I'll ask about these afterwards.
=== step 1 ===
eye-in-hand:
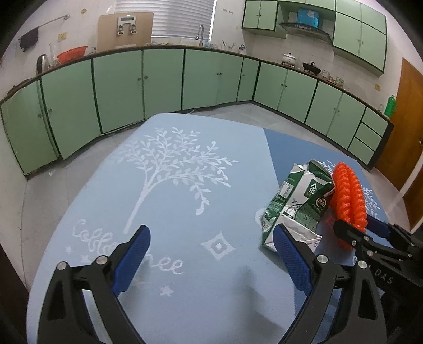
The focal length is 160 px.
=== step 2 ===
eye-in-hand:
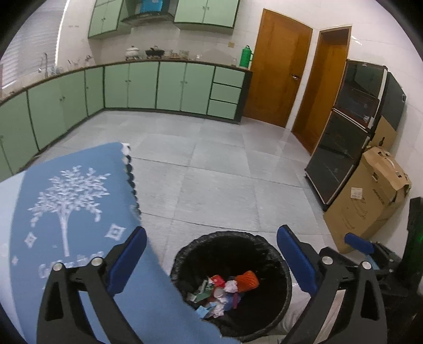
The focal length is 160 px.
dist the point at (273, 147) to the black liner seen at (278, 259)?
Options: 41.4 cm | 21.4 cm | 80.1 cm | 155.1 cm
155.1 cm
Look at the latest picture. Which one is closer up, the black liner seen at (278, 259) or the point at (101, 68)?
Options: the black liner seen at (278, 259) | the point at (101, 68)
the black liner seen at (278, 259)
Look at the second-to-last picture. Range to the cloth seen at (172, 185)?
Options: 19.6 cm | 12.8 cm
19.6 cm
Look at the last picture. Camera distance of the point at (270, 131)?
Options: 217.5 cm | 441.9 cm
217.5 cm
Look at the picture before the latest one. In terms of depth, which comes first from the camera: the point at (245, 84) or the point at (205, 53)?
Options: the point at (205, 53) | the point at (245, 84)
the point at (205, 53)
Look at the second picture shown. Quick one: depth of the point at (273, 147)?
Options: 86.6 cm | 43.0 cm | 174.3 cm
174.3 cm
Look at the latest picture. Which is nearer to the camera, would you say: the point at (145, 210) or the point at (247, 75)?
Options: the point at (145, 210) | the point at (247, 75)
the point at (145, 210)
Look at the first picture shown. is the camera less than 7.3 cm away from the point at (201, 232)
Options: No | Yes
No
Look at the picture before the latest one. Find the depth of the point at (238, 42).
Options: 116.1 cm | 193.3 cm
193.3 cm
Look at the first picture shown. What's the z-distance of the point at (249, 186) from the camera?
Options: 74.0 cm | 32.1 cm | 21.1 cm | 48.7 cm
21.1 cm
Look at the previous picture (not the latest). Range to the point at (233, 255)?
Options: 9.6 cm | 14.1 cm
14.1 cm
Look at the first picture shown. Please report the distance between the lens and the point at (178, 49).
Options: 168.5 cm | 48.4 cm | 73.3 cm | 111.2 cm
111.2 cm
